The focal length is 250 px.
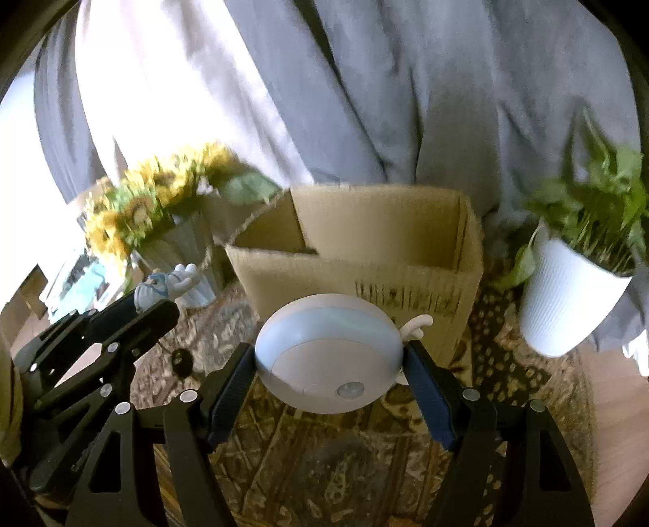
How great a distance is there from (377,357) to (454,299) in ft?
0.343

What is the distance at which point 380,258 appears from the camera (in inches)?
13.87

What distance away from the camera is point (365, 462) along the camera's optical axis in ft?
0.629

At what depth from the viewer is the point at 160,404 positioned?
261mm

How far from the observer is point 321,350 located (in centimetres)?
9.0

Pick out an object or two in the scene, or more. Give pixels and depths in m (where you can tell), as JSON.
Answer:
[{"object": "patterned round rug", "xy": [325, 458], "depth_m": 0.201}, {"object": "box", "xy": [365, 280], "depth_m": 0.188}, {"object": "toy", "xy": [162, 286], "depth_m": 0.124}, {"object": "green plant", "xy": [602, 202]}, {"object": "round white sensor lamp", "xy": [329, 349], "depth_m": 0.090}]

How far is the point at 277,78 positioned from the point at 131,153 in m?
0.359

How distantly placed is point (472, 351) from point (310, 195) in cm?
29.0

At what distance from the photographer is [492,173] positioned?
239 mm

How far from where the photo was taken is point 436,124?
0.707ft

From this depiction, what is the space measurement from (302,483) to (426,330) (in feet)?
0.627

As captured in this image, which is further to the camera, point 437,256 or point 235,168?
point 235,168

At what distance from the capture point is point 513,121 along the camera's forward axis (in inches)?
8.87

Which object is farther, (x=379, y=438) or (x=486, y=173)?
(x=486, y=173)

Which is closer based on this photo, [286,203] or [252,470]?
[252,470]

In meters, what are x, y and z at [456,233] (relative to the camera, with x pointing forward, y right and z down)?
(0.278, 0.157, -0.056)

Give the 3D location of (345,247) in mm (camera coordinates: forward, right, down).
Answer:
(362, 24, -46)

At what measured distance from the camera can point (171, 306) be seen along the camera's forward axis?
12.2cm
